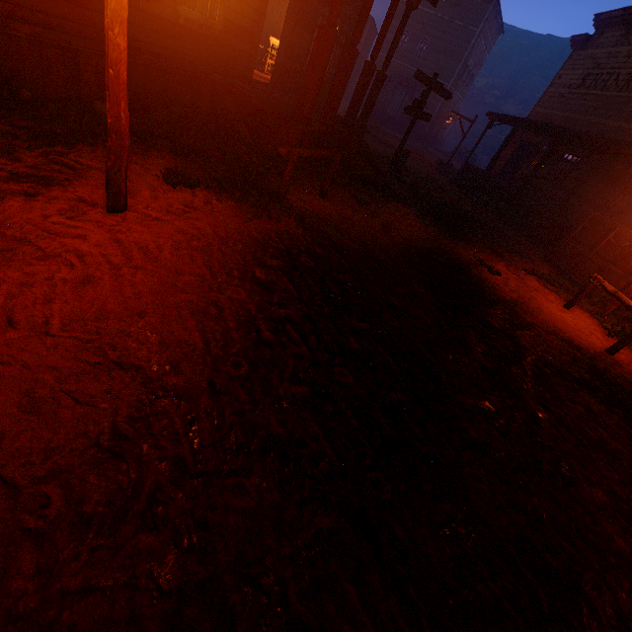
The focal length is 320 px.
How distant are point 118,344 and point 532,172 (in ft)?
57.9

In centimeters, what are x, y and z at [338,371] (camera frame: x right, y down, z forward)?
(21, 53, 302)

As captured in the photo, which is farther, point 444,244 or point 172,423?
point 444,244

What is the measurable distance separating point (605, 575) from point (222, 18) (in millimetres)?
10633

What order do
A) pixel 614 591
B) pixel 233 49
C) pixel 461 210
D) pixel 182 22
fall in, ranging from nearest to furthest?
pixel 614 591
pixel 182 22
pixel 233 49
pixel 461 210

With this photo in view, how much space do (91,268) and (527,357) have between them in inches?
222

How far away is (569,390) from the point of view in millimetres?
4461

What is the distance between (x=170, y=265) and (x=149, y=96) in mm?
5619

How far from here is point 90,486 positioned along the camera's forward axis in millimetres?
1673

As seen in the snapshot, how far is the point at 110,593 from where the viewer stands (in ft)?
4.66

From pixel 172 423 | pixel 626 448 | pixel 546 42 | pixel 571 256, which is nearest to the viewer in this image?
pixel 172 423

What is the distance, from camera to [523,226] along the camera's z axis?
13.6 meters

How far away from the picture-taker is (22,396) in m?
1.87

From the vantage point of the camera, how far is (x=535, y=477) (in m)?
2.93

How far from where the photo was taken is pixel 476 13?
2636 centimetres

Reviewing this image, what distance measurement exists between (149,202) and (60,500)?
3.50 metres

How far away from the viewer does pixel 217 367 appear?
2.54m

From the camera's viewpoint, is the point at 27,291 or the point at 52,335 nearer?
the point at 52,335

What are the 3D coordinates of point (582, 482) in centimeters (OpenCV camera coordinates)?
(264, 165, 313)

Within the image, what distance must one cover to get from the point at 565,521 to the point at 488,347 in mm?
2302

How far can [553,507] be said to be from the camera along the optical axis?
9.06ft

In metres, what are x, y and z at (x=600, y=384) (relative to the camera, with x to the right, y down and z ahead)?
(4.52, 1.09, 5.01)

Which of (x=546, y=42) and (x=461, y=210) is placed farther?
(x=546, y=42)
